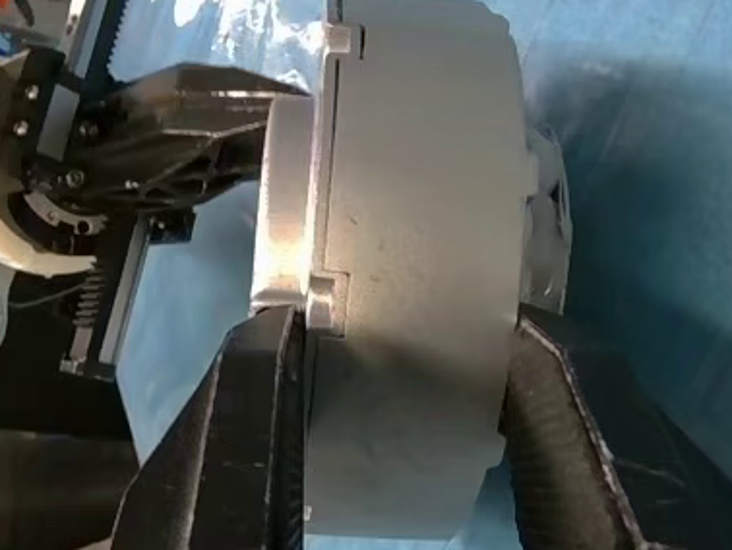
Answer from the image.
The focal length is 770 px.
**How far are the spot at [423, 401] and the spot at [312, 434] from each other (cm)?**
1.4 centimetres

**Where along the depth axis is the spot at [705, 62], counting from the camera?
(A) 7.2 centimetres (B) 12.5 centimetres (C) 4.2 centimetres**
(B) 12.5 centimetres

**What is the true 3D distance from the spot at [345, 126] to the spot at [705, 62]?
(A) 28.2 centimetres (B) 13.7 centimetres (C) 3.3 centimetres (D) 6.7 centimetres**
(D) 6.7 centimetres

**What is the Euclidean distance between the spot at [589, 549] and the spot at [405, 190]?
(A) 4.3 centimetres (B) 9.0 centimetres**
(A) 4.3 centimetres

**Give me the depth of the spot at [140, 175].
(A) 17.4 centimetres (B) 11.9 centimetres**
(A) 17.4 centimetres

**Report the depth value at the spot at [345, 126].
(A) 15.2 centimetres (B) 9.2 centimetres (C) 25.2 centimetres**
(B) 9.2 centimetres

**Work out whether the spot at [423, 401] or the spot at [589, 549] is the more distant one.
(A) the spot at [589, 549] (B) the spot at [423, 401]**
(B) the spot at [423, 401]

